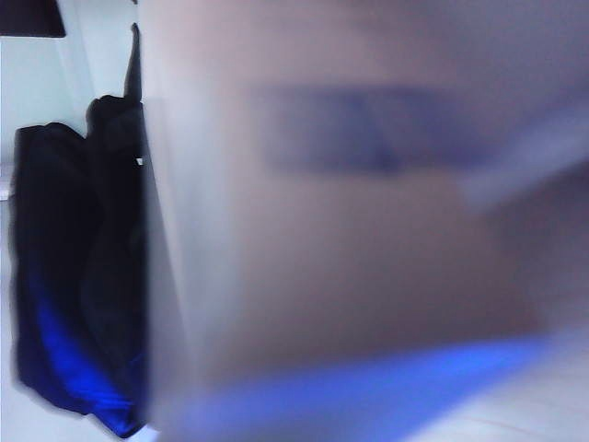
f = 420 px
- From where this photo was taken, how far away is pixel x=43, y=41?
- 23 in.
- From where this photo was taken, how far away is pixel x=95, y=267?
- 12 in.
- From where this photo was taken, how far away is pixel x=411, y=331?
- 5 in.
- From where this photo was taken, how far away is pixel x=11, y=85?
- 25 in.
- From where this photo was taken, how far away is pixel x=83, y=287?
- 12 in.
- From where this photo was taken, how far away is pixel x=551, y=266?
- 4 in.
